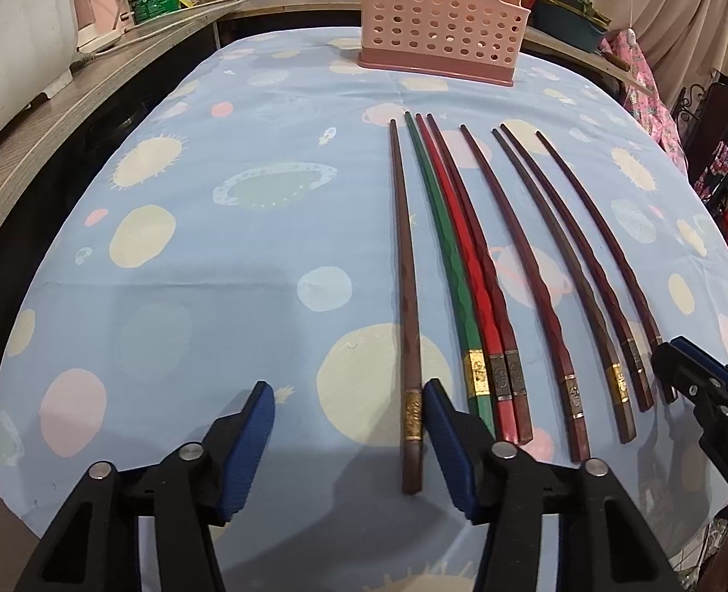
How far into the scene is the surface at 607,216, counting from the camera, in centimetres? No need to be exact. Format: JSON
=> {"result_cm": 19}
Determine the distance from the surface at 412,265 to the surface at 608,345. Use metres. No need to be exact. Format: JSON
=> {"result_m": 0.11}
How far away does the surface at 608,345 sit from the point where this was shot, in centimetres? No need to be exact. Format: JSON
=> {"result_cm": 13}
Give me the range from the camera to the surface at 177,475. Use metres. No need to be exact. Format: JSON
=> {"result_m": 0.06}
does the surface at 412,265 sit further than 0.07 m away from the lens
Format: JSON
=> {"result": true}
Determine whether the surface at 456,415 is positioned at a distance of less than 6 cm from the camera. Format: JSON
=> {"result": false}
